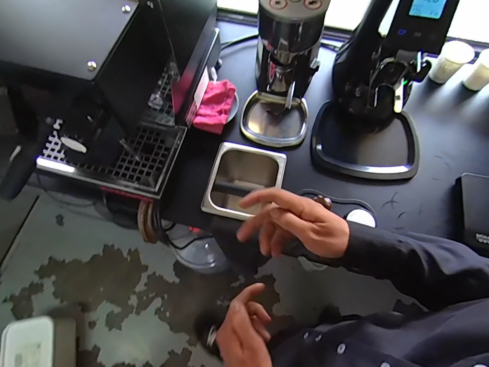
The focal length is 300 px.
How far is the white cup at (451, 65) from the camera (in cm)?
74.7
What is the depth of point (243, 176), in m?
0.661
